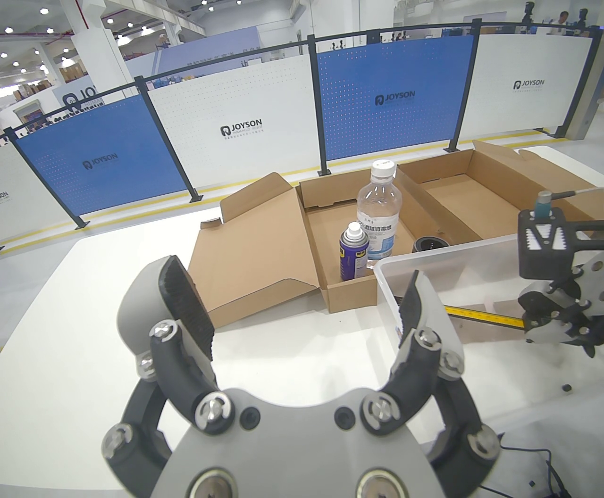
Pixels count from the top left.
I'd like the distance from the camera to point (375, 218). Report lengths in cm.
Point (375, 218) sits about 33.3 cm away.
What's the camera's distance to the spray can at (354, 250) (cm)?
Its depth is about 33.3 cm.
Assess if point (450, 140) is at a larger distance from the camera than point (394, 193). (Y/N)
Y
